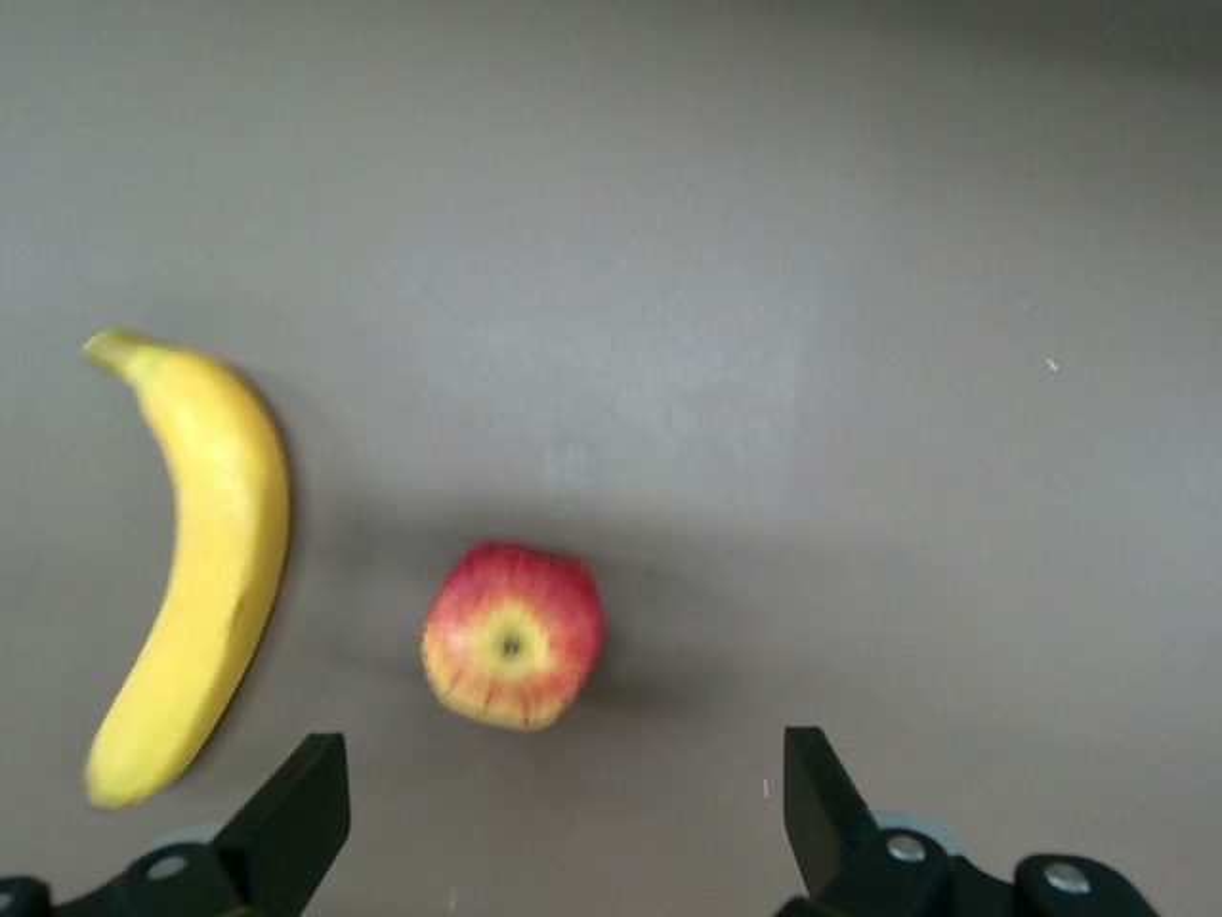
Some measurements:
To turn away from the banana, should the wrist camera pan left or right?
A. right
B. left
A
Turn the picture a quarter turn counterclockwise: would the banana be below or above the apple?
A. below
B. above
A
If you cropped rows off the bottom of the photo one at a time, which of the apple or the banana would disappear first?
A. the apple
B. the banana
A
